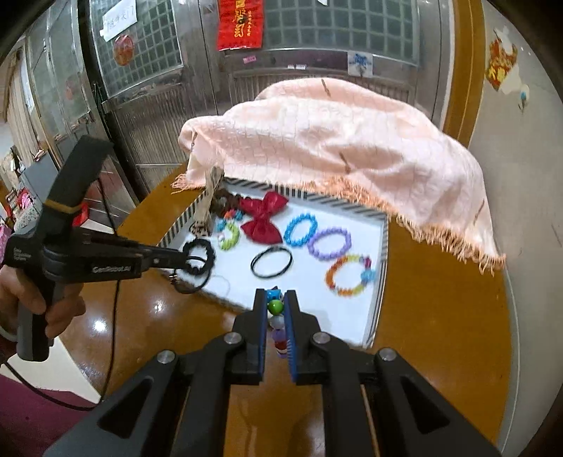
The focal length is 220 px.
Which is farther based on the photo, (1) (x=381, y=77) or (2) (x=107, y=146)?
(1) (x=381, y=77)

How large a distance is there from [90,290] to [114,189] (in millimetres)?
1445

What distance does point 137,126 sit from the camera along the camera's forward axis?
0.903 metres

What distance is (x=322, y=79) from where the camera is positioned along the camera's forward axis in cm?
47.3

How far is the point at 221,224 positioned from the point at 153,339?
0.220 meters

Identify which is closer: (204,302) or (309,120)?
(204,302)

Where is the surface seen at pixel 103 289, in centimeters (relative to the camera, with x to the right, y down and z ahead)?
(-31.2, 9.2, 30.3)

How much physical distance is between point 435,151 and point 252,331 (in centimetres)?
41.4

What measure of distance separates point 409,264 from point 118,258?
1.229 feet

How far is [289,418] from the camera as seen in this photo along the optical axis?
18.0 cm

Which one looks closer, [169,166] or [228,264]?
[228,264]

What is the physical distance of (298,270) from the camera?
12.06 inches

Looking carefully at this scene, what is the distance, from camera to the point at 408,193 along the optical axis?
0.343m

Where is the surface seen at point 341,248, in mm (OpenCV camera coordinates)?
(109, 12, 326)

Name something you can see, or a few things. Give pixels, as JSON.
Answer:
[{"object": "multicoloured bead bracelet", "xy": [275, 309]}]

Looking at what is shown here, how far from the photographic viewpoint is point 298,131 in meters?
0.403

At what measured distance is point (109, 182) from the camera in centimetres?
127.9

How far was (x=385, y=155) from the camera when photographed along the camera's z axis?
33.6cm
